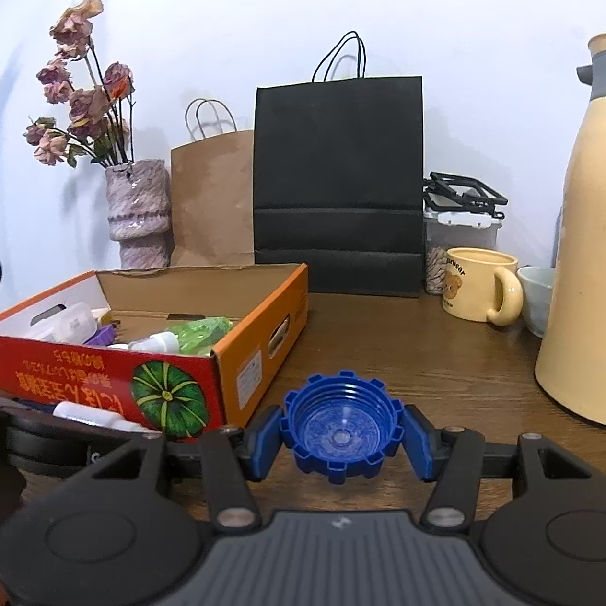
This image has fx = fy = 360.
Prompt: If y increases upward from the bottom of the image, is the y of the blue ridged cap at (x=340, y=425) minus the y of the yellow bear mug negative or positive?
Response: negative

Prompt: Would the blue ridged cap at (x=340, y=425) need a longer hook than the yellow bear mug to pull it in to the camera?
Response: no

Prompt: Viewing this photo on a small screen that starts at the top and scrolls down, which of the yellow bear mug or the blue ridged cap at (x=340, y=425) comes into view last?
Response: the blue ridged cap

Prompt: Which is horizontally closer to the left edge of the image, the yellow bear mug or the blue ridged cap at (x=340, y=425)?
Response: the blue ridged cap

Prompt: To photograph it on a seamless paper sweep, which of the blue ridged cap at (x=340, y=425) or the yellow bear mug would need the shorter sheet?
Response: the blue ridged cap

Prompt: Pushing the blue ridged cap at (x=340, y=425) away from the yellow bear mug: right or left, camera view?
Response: left

